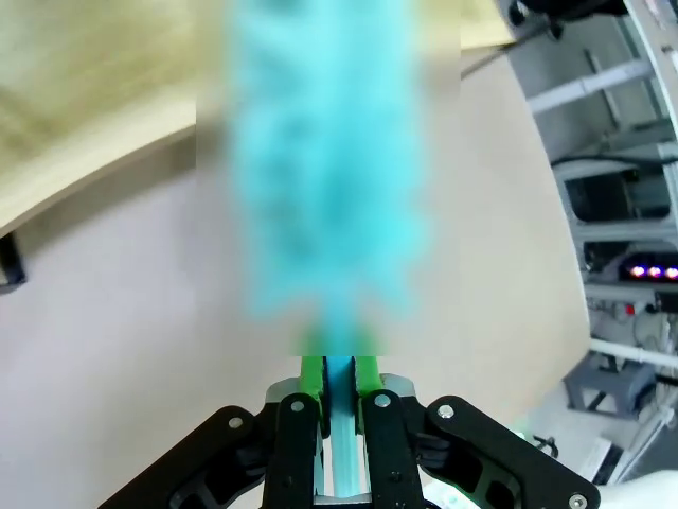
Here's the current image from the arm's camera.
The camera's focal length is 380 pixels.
Find the depth of the spot at pixel <501, 29>. No need to be exact.
20 cm
Which is at less depth: the spot at pixel <521, 188> or the spot at pixel <231, 227>?
The spot at pixel <231, 227>
Is the separation between the spot at pixel <77, 386> and the camera under 20 cm? Write 1 for yes and 0 for no.
0
